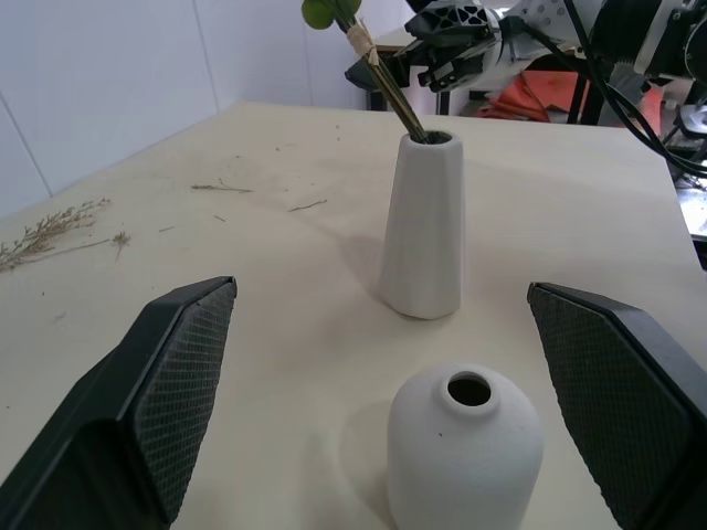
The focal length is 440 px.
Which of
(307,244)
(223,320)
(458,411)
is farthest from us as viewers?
(307,244)

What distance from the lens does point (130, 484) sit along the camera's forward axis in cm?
6.2

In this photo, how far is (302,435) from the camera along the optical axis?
24.2 centimetres

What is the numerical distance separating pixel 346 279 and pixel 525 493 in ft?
0.745

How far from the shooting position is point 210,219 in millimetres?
472

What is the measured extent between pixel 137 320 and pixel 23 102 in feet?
2.021

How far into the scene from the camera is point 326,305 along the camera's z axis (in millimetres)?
339

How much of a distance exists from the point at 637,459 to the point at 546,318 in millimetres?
36

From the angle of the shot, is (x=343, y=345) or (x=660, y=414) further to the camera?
(x=343, y=345)

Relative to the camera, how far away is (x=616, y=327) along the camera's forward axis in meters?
0.073

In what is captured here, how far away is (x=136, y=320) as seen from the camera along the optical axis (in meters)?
0.074

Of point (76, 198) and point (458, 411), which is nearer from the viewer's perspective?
point (458, 411)

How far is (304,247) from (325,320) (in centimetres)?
10.6

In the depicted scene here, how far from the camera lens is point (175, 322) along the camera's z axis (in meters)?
0.073

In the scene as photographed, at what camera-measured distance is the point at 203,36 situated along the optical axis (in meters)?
0.768

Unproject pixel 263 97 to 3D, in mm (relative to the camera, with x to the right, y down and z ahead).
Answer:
(-190, -364, 921)

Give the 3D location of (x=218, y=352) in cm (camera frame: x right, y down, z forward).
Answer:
(-2.7, 1.7, 8.9)

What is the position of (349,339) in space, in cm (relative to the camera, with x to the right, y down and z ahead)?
(-0.2, 5.0, 30.8)

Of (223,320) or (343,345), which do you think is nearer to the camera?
(223,320)

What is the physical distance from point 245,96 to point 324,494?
0.833 meters

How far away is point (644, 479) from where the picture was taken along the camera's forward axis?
6.4cm

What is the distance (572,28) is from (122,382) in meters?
0.400

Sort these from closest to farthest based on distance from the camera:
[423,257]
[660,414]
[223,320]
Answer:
[660,414] < [223,320] < [423,257]
